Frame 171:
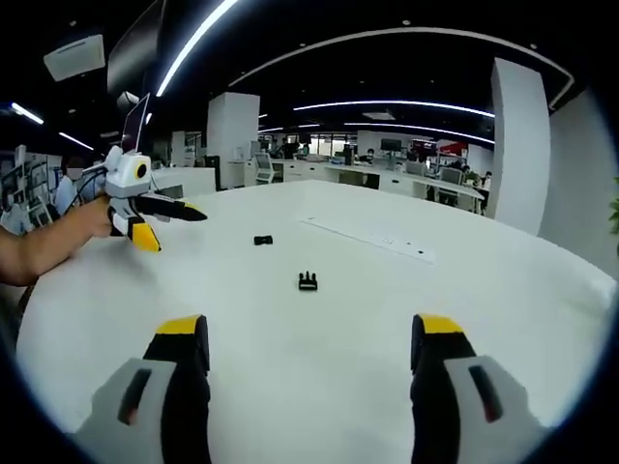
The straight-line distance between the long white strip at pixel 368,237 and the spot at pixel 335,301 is 18.6 cm.
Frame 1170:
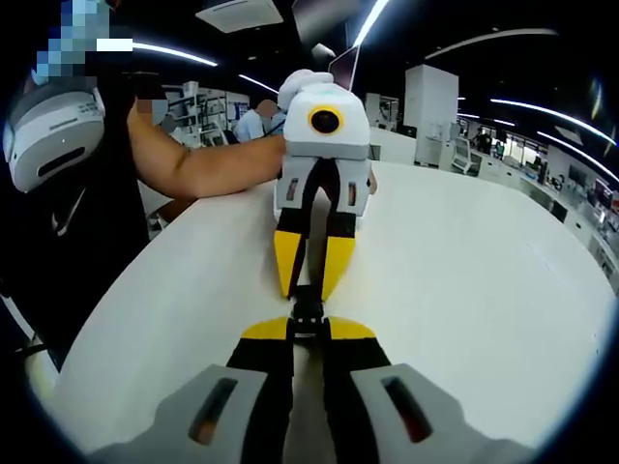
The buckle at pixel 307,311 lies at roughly 12.9 cm from the camera.
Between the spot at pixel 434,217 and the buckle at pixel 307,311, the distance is 28.1 cm.
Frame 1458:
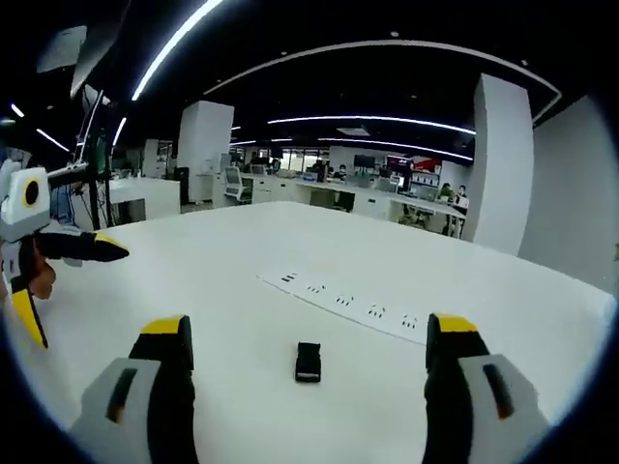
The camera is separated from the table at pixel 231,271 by 29.5 cm.
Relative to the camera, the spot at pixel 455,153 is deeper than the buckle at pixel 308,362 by 377.5 cm.
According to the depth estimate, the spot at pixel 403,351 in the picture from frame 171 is 13.1 cm from the camera.
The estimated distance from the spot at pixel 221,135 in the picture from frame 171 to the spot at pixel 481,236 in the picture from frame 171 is 504.4 cm.
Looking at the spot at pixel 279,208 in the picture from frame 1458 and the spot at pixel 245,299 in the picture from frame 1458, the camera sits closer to the spot at pixel 245,299 in the picture from frame 1458.
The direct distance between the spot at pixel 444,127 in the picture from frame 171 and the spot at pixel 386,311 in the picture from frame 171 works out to 599.6 cm.
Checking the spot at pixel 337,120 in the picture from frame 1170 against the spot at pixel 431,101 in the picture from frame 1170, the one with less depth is the spot at pixel 337,120 in the picture from frame 1170.
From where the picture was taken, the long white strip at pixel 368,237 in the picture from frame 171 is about 35.3 cm away.
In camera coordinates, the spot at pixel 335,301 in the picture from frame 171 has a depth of 19.6 cm.
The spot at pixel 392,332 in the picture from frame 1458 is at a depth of 19.3 cm.
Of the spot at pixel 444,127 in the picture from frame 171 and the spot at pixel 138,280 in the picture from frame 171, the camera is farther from the spot at pixel 444,127 in the picture from frame 171.
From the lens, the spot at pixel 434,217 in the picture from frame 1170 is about 29.5 cm away.
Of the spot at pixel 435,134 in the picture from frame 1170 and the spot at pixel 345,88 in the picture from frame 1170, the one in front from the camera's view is the spot at pixel 345,88 in the picture from frame 1170.
